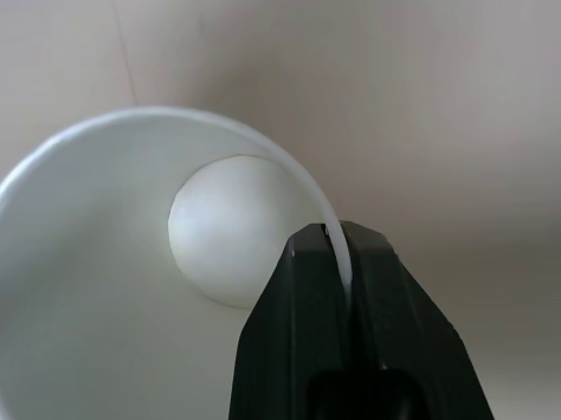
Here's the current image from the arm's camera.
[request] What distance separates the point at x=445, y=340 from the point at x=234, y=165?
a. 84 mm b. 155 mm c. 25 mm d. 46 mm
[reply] a. 84 mm
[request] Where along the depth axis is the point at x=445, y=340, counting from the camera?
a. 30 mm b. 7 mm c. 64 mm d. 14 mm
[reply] c. 64 mm
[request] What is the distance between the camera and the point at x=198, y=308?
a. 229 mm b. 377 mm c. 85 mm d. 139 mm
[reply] d. 139 mm
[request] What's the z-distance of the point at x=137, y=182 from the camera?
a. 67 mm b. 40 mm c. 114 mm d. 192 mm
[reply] c. 114 mm
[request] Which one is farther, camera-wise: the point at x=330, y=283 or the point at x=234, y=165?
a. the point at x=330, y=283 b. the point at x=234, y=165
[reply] b. the point at x=234, y=165
